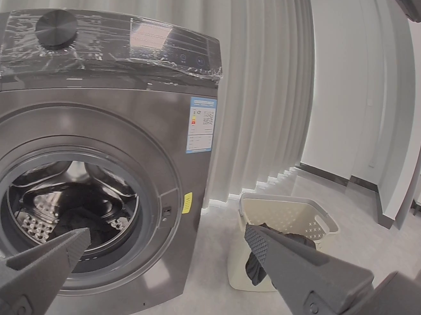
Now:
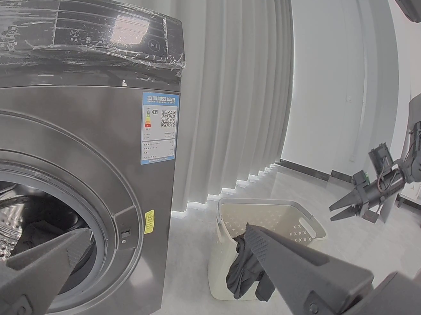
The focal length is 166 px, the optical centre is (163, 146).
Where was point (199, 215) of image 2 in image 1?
[220, 212]
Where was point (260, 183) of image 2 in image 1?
[279, 185]
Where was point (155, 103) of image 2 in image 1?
[199, 105]
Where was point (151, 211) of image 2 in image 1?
[190, 194]
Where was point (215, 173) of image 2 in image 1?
[236, 173]
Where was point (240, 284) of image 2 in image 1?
[258, 269]
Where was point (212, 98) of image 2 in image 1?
[235, 101]
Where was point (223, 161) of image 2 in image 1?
[244, 161]
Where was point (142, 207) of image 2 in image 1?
[183, 189]
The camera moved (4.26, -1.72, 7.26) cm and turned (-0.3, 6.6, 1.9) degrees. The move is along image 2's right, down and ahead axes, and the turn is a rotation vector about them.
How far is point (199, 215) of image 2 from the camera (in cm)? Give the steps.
Same point in image 1: (220, 212)
Lens distortion: too large to triangulate
Estimated depth ≈ 105.1 cm
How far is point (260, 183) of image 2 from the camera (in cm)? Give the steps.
Same point in image 1: (279, 185)
Lens distortion: too large to triangulate
Estimated depth ≈ 152.2 cm
